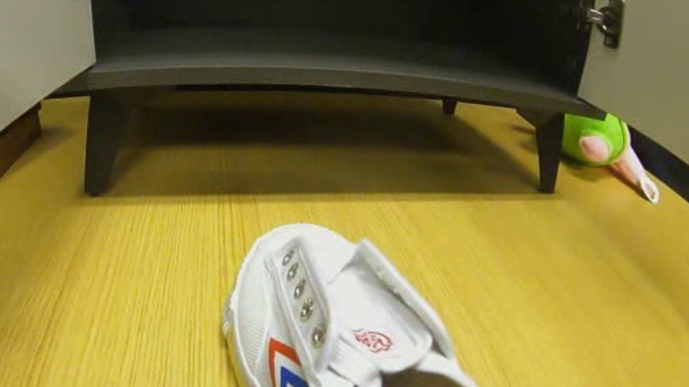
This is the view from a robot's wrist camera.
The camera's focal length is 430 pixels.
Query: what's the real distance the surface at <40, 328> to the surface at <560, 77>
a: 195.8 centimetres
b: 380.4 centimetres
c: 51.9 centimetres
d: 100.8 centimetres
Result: c
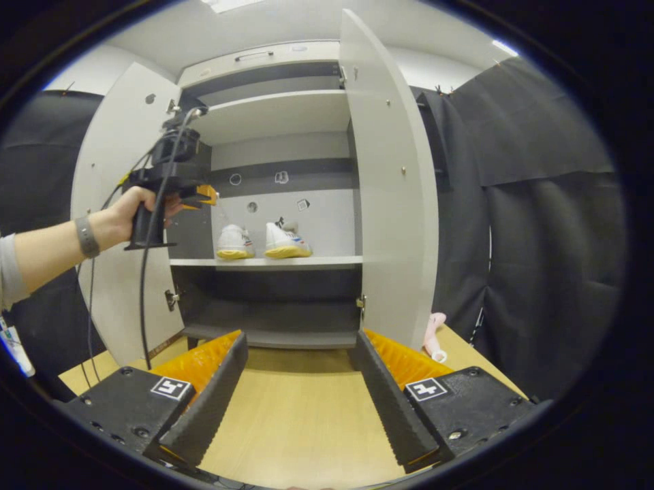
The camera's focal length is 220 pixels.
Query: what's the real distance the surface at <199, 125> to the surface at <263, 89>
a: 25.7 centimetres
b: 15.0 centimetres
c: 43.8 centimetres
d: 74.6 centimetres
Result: a
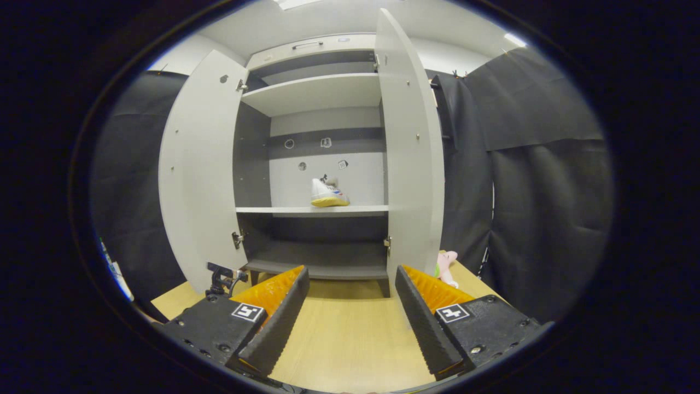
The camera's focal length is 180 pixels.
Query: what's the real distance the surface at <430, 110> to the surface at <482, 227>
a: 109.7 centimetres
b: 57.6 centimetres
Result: a
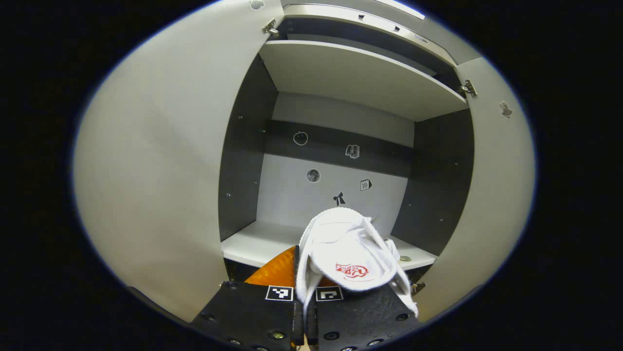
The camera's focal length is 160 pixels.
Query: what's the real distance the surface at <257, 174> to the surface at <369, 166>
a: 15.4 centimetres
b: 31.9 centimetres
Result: b
